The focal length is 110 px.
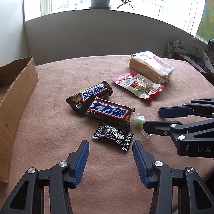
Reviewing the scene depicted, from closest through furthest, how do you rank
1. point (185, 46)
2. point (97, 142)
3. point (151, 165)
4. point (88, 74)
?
point (151, 165)
point (97, 142)
point (88, 74)
point (185, 46)

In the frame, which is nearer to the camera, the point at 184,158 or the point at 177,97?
the point at 184,158

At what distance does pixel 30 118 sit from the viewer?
16.3 cm

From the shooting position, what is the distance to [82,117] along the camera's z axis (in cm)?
17.2

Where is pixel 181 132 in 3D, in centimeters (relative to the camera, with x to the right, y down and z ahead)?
(7.9, 2.6, 9.6)

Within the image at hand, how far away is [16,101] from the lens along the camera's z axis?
14.4 cm

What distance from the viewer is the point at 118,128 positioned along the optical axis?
156 mm

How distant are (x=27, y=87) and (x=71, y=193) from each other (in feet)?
0.675

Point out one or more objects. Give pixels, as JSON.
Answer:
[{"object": "cardboard box", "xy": [13, 95]}]

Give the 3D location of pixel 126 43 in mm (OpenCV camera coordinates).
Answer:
(142, -487, 747)

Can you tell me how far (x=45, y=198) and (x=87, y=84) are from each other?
0.219 metres

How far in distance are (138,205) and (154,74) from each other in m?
0.262

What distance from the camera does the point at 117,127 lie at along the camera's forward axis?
15.6cm

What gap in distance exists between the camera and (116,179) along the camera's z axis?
11.1 cm

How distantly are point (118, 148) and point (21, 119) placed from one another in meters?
0.178

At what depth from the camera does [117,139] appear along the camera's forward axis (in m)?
0.141

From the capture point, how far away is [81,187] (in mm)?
102

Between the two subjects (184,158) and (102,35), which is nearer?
(184,158)
